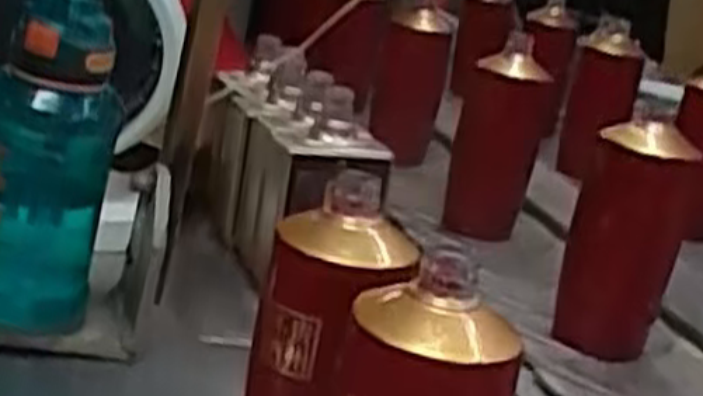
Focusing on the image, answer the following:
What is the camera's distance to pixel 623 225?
3.091ft

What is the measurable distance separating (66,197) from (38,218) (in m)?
0.029

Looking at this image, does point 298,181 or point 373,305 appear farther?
point 298,181

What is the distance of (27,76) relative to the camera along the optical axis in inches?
26.57

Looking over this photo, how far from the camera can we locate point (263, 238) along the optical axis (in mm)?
888

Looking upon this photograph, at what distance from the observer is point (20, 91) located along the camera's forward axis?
68.6 cm

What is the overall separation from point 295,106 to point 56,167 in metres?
0.243

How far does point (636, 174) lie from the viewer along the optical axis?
89.1cm

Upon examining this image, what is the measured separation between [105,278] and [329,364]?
0.413 meters

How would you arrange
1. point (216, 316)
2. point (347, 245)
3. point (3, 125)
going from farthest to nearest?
point (216, 316) → point (3, 125) → point (347, 245)

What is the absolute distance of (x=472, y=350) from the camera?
1.571 ft

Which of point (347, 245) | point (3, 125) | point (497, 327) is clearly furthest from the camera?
point (3, 125)

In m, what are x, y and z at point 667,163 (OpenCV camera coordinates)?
(0.241, -0.026, 0.868)

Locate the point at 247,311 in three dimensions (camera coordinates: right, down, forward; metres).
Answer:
(-0.078, 0.085, 0.837)

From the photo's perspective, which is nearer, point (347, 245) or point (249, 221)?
point (347, 245)

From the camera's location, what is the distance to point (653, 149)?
850mm

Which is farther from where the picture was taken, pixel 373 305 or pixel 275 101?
pixel 275 101

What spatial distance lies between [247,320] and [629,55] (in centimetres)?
79.1

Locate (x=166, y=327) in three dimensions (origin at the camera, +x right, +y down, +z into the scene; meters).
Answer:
(-0.143, 0.101, 0.854)

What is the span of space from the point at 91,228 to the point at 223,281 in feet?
0.577

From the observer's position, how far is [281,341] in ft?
1.884

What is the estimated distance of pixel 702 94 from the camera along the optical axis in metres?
1.330

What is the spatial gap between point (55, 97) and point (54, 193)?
2.98 inches
